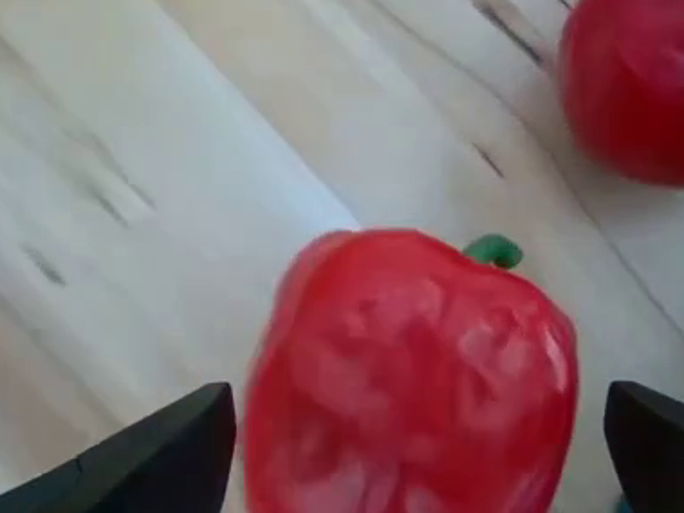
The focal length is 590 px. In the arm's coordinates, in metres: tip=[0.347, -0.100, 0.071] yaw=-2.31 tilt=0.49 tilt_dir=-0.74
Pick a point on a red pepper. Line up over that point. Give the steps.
Red pepper: pixel (414, 387)
Spot straight below the gripper: (422, 409)
Error right in the image ≈ -0.001 m
Error up in the image ≈ 0.004 m
Image right, in the arm's axes = (cos(yaw), sin(yaw)) = (cos(-2.31), sin(-2.31)) = (-0.674, -0.739)
Image up, in the arm's axes = (-sin(yaw), cos(yaw)) = (0.739, -0.674)
Move = error right × image right + error up × image up = -0.001 × (-0.674, -0.739) + 0.004 × (0.739, -0.674) = (0.004, -0.002) m
New position = tip + move = (0.347, -0.100) + (0.004, -0.002) = (0.351, -0.102) m
Distance to move = √(0.004² + (-0.002)²) = 0.004 m
Lined up to begin with (within 0.02 m)? 0.004 < 0.02, so yes
